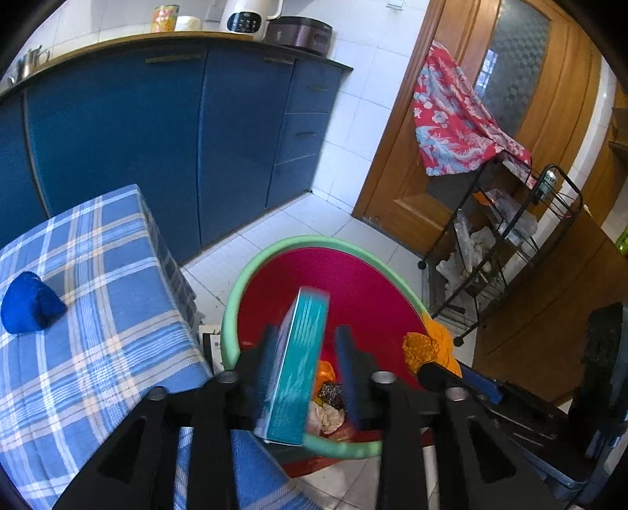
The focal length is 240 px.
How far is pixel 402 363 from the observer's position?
0.29m

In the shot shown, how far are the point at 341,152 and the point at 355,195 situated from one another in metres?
0.26

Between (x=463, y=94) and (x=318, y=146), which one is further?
(x=318, y=146)

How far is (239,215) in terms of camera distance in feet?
3.26

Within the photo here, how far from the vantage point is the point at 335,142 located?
1.16 metres

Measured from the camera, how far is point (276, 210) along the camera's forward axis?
1225 millimetres

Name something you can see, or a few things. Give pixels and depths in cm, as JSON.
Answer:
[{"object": "green-rimmed red basin", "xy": [274, 251], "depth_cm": 25.4}, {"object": "teal box", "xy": [296, 365], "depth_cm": 10.3}]

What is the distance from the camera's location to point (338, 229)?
1.24 meters

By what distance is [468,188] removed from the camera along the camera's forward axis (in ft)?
2.92

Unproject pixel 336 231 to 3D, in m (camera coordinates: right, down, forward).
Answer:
(0.141, -0.186, 1.221)

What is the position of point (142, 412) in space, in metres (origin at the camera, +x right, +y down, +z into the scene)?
(-0.053, 0.046, 0.053)

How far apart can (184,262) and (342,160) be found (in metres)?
0.94

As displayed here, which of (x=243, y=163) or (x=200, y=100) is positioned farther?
(x=243, y=163)

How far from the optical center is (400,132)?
37.01 inches

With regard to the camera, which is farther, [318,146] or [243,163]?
[318,146]

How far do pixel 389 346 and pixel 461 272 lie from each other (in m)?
0.59

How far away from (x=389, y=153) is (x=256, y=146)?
63.5cm

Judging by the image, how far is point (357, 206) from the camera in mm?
1302
